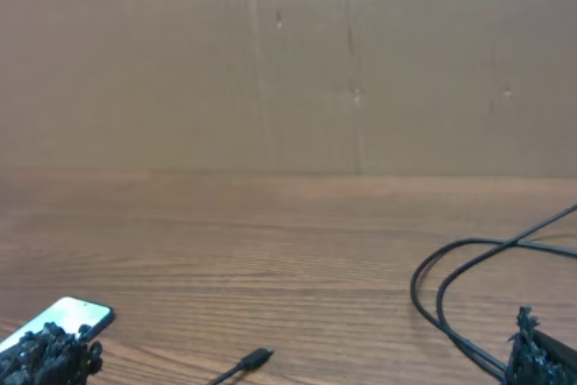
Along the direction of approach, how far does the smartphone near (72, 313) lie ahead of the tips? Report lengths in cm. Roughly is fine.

27 centimeters.

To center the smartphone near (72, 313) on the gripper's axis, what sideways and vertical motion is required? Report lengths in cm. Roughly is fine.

Left 22 centimeters and down 22 centimeters.

